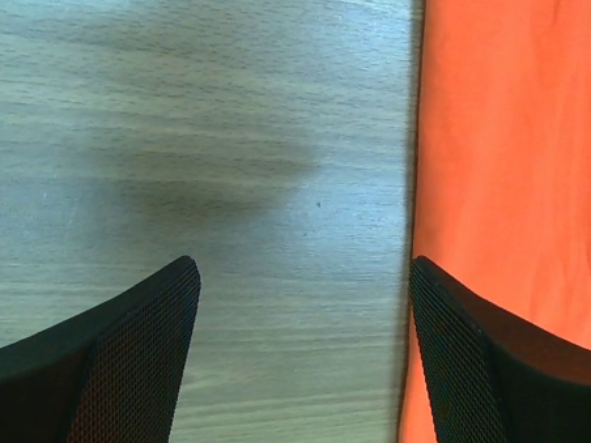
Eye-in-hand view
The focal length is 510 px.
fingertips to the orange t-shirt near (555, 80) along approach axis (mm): 91
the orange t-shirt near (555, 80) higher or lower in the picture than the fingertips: higher
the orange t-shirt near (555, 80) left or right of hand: right
